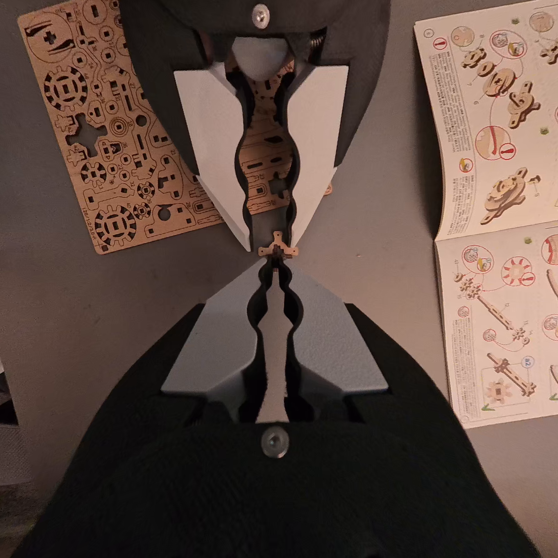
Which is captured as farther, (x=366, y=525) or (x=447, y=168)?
(x=447, y=168)

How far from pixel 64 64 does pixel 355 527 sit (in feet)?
0.904

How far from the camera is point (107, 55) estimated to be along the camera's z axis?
16.0 cm

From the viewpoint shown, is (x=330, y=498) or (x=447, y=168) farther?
(x=447, y=168)

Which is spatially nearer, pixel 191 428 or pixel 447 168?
pixel 191 428

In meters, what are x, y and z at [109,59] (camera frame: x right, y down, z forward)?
(-0.116, -0.151, 0.160)

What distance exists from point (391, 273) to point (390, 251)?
0.017 m

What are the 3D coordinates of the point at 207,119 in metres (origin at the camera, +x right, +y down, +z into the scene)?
(-0.031, -0.069, 0.101)

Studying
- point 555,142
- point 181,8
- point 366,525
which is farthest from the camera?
point 555,142

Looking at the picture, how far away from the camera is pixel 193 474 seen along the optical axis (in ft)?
0.149

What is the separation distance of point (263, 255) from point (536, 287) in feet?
0.676

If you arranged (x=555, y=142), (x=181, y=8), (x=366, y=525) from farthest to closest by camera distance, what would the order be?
(x=555, y=142)
(x=181, y=8)
(x=366, y=525)

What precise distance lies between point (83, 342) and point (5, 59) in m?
0.207

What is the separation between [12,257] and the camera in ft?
0.581

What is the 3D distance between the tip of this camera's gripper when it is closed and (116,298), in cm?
13.0

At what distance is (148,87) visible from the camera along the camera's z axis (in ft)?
0.302

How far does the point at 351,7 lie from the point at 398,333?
183 mm

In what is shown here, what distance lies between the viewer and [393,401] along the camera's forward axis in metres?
0.062

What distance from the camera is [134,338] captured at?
18.4 cm

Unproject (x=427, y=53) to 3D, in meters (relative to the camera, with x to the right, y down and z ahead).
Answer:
(0.099, -0.151, 0.157)

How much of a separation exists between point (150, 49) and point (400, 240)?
0.568ft

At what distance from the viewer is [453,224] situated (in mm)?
165

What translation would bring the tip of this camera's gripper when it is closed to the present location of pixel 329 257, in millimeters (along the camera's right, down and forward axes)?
(39, -3, 23)

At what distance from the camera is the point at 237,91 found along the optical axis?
0.328ft

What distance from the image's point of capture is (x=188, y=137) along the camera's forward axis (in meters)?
0.105

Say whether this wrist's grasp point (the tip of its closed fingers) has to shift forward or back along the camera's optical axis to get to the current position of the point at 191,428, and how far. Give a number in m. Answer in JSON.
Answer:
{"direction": "back", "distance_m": 0.100}

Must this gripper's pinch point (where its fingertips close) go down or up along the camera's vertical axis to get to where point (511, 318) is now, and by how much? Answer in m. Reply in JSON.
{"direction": "down", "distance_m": 0.044}
